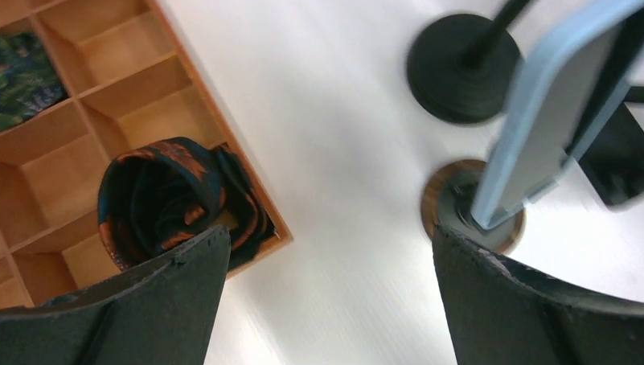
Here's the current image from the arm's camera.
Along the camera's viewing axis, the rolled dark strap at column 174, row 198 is 21.3 centimeters out.
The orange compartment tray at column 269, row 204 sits 25.3 centimeters from the camera.
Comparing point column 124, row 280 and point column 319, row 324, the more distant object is point column 319, row 324.
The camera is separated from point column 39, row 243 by 25.1 centimeters.
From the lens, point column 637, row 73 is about 33.7 centimeters away.
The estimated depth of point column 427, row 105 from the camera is 31.8 centimeters.
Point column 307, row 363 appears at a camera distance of 27.7 centimeters.
